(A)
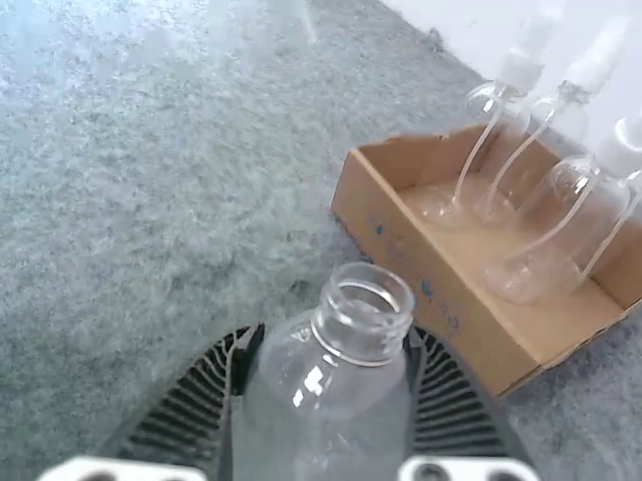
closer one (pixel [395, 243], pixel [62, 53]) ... pixel [395, 243]
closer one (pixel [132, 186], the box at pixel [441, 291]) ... the box at pixel [441, 291]
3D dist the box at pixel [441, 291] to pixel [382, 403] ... 5.2in
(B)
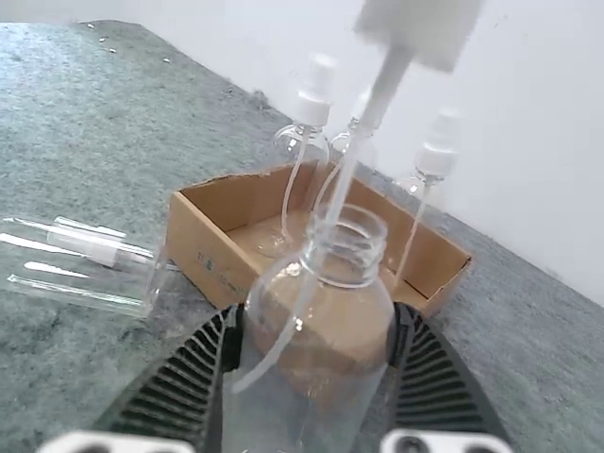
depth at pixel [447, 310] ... 13.5in
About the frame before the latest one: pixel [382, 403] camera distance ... 4.3in
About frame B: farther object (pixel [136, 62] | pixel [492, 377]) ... pixel [136, 62]
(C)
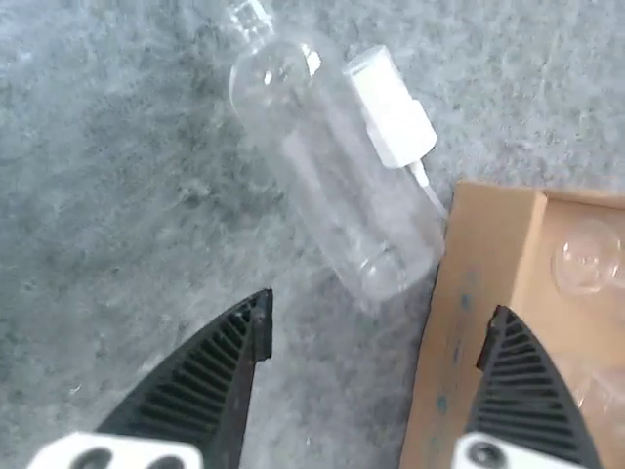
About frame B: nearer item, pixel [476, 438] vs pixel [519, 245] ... pixel [476, 438]
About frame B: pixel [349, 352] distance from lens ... 4.5in
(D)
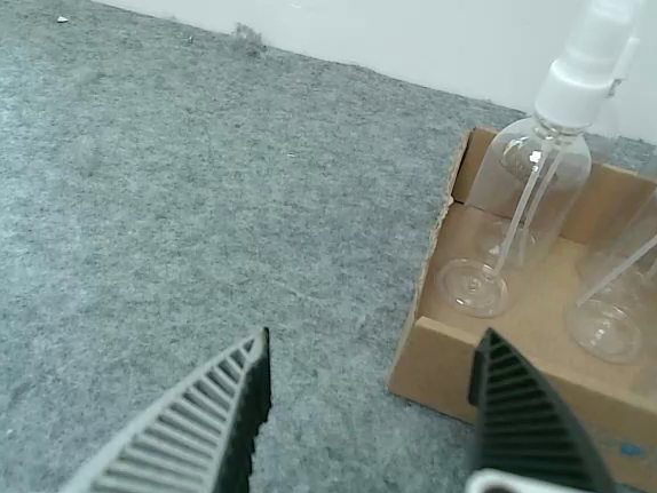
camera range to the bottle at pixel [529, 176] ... 8.4in
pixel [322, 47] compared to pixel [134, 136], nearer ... pixel [134, 136]
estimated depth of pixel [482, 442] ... 3.6in
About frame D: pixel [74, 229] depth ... 10.8in
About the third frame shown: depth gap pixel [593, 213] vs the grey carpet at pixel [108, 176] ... 2.2in
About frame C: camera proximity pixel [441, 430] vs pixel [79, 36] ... pixel [79, 36]
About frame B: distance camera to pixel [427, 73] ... 17.7in
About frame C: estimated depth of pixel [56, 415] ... 6.7in
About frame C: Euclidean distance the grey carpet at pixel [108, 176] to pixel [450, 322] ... 5.9in
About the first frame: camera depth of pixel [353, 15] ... 21.6in
